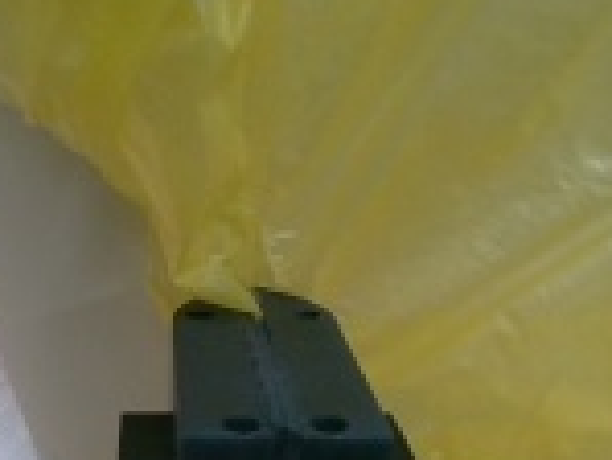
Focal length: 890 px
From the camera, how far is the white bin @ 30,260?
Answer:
Looks like 12.3cm.
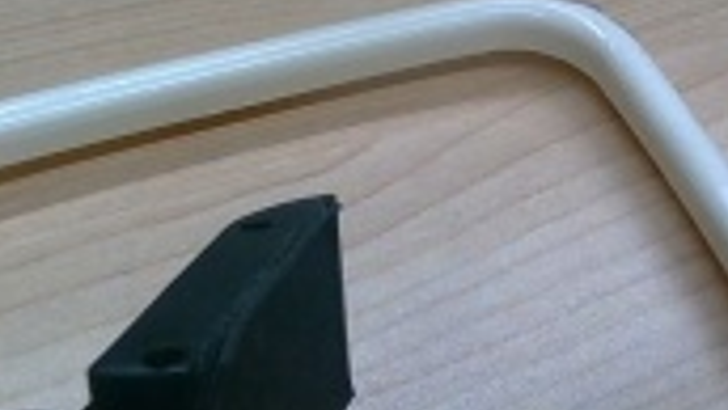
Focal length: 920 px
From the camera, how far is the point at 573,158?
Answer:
Looks like 17.9cm.
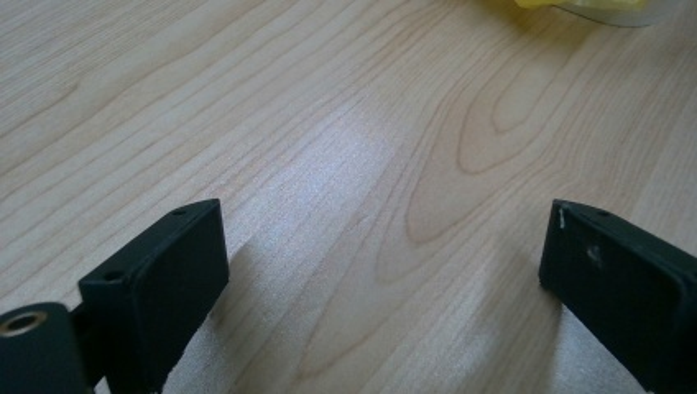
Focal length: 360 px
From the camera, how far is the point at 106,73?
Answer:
Looks like 13.3cm.
